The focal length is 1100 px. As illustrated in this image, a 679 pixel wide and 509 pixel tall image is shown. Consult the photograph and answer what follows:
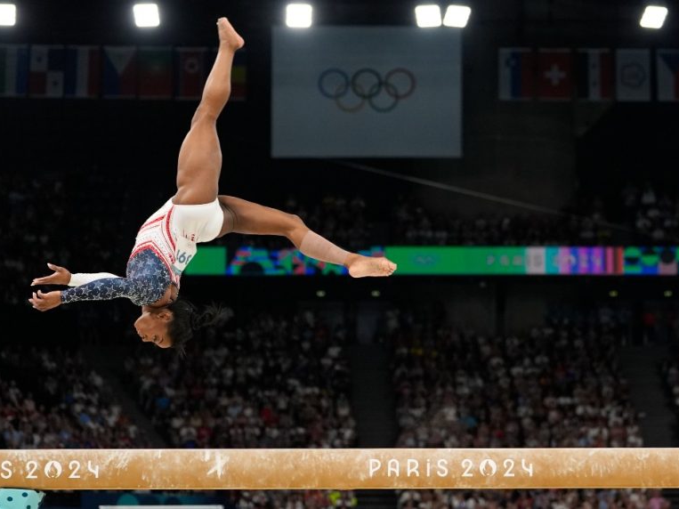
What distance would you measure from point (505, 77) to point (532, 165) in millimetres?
3737

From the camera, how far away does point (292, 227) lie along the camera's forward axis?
23.2ft

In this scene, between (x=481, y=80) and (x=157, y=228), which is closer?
(x=157, y=228)

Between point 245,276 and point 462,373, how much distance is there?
18.2 feet

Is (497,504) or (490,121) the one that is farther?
(490,121)

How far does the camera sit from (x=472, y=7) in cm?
2794

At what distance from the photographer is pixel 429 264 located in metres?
26.2

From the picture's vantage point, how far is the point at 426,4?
18295 millimetres

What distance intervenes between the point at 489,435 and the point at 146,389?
24.7 feet

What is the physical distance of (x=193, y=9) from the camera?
92.5 feet

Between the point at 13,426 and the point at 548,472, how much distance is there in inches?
572

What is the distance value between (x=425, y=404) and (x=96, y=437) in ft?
23.7

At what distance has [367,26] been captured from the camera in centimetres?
2662

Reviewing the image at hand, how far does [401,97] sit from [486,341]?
244 inches

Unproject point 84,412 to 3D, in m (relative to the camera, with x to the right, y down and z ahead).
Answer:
(-5.10, 3.15, 22.02)

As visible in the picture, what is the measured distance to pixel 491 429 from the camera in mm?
23046

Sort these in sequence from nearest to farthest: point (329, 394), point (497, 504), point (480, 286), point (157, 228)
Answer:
1. point (157, 228)
2. point (497, 504)
3. point (329, 394)
4. point (480, 286)

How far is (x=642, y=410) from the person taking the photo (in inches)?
1022

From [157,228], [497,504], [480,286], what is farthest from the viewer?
[480,286]

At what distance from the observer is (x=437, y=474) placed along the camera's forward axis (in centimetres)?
719

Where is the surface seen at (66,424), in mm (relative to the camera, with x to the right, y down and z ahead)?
(-5136, 3187, 20719)

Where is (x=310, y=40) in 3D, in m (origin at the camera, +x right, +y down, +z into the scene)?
(-0.69, -5.02, 25.92)
